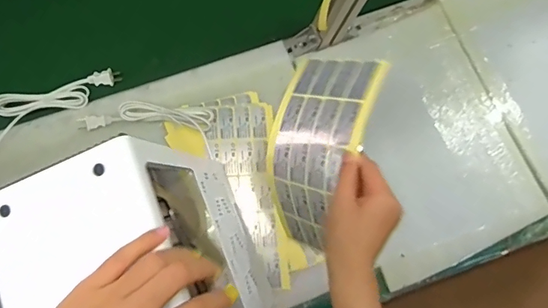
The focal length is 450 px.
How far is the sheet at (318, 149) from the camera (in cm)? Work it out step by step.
Edge pixels: (349, 59), (289, 237)
True size ~ 23.4 cm
Size in the image = sqrt((349 - 289)**2 + (237 - 59)**2) = 188 px
Depth = focal length * true size / size in the image = 450 * 23.4 / 188 = 56.0 cm
